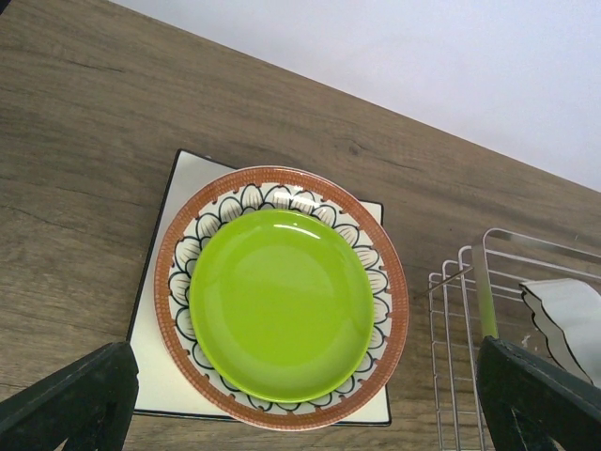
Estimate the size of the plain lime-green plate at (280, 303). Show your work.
True size ≈ 14.9 cm
Edges: (274, 209), (289, 402)
Apparent size = √((289 − 274)² + (402 − 209)²) = 194 px
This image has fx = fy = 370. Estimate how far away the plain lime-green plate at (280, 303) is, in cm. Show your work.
Depth = focal length × true size ÷ apparent size = 370 × 14.9 ÷ 194 = 28.4 cm
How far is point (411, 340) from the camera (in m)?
0.37
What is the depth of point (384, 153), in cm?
46.7
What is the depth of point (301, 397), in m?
0.26
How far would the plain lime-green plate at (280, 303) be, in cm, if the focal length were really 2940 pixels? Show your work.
Depth = focal length × true size ÷ apparent size = 2940 × 14.9 ÷ 194 = 225.8 cm
